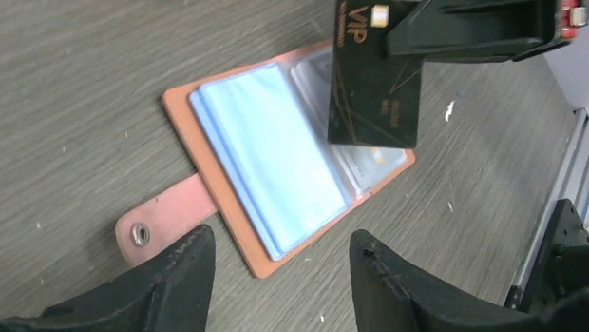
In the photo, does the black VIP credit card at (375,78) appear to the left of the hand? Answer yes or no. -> No.
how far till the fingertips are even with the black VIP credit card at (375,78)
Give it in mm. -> About 115 mm.
